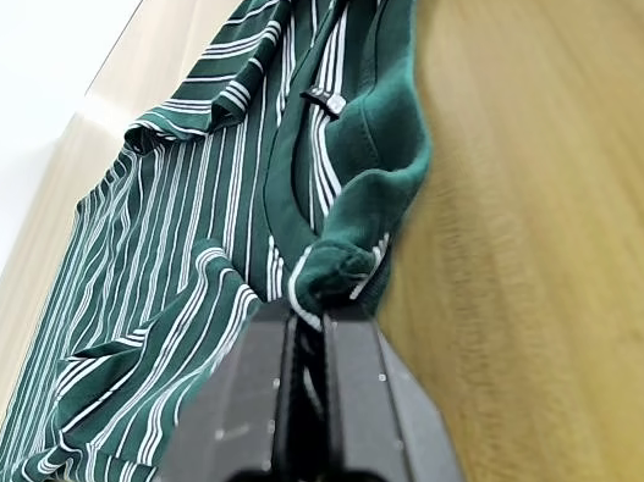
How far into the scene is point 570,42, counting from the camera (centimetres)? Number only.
11.2

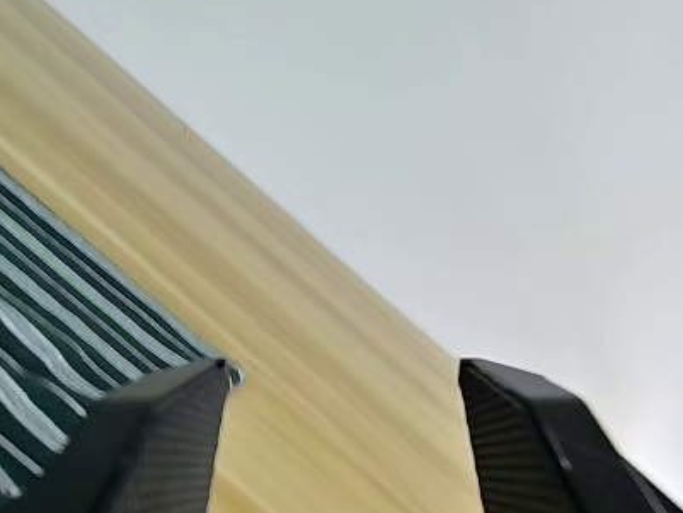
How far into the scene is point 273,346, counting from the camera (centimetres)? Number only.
40.3

